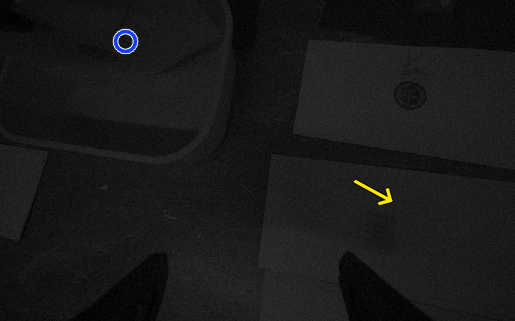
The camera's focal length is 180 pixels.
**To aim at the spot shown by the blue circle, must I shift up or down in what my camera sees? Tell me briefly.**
Up, in its own frame.

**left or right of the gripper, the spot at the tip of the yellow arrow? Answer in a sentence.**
For the spot at the tip of the yellow arrow, it's right.

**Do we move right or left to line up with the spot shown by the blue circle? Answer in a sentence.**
I'd say left.

